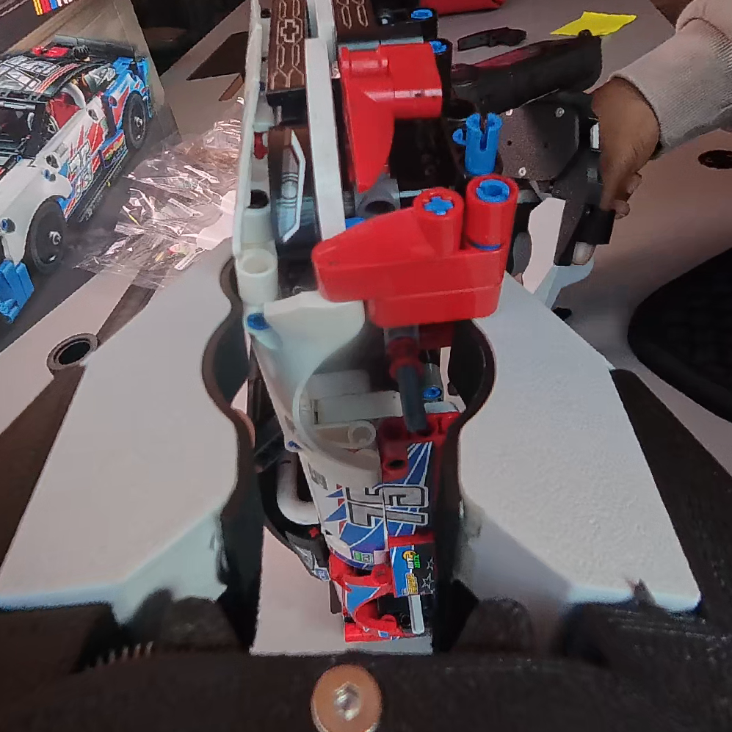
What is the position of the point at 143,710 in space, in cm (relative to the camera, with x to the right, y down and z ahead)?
(-1.9, 2.8, 5.3)

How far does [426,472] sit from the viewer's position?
15.1 centimetres

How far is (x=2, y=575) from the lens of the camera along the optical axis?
0.066 metres

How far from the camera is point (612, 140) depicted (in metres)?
0.354

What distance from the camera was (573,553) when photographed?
0.229 ft

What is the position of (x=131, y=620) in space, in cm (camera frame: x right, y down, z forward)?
(-2.5, 2.7, 6.6)

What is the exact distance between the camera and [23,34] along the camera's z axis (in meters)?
0.450

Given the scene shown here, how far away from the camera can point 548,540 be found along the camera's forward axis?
0.071 metres

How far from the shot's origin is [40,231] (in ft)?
1.684

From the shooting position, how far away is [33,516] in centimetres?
7.1

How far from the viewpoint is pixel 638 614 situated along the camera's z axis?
6.5cm

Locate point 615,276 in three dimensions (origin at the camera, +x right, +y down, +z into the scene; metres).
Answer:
(0.190, -0.072, 0.449)
